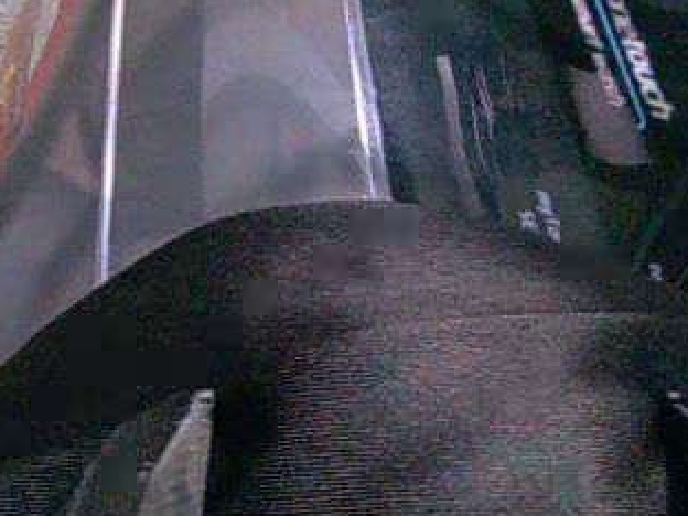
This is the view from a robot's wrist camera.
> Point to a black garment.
x=393, y=426
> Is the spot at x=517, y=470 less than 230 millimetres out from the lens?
yes
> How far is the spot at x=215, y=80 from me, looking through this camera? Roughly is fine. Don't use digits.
one hundred fifty-four millimetres
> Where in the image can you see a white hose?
white hose not visible
